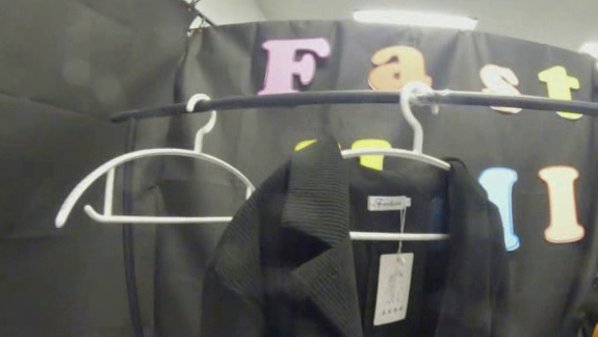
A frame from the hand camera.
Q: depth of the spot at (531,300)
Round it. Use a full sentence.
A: From the lens, the spot at (531,300) is about 82 cm away.
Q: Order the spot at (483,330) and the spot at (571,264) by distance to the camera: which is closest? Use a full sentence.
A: In the depth comparison of the spot at (483,330) and the spot at (571,264), the closer one is the spot at (483,330).
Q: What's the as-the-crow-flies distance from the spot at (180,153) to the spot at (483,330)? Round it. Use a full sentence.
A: The distance from the spot at (180,153) to the spot at (483,330) is 48 cm.
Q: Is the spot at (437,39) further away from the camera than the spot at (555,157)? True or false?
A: true
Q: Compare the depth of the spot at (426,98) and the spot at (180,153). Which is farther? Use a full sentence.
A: When the spot at (426,98) and the spot at (180,153) are compared by camera distance, the farther is the spot at (180,153).
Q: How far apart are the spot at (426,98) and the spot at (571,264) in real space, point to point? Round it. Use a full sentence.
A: The distance from the spot at (426,98) to the spot at (571,264) is 99 cm.
